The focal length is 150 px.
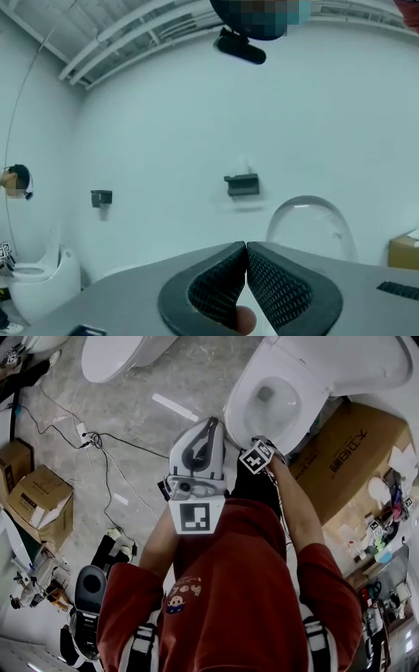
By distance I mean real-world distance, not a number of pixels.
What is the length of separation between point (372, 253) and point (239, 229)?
750mm

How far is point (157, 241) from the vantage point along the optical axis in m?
0.871

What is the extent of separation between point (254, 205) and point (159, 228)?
1.975 ft

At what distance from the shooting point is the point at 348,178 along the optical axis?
1.846 feet

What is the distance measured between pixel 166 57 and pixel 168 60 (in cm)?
7.7

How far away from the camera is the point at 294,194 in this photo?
659mm

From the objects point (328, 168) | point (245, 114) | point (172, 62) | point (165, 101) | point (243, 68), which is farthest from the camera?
point (172, 62)

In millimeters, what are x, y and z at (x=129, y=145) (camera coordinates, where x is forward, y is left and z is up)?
(1154, 641, 177)

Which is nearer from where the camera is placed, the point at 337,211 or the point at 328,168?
the point at 337,211

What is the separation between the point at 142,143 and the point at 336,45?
1764mm

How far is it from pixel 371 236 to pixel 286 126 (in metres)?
0.789

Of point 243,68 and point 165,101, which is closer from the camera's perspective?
point 243,68

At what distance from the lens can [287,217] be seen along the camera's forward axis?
49.8 centimetres

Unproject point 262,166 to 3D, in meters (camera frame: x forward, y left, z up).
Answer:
(0.756, -0.279, 0.011)

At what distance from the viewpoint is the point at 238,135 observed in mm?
848

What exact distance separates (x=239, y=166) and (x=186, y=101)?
673mm

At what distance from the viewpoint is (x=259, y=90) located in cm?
87.5

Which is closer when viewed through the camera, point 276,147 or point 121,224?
point 276,147

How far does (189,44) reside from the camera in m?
1.276

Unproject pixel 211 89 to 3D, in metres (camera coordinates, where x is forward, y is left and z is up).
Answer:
(1.008, -0.001, 0.567)

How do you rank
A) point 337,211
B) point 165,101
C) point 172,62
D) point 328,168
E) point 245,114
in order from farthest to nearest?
point 172,62, point 165,101, point 245,114, point 328,168, point 337,211

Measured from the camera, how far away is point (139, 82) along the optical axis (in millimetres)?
1355

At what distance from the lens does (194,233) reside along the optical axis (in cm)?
80.3
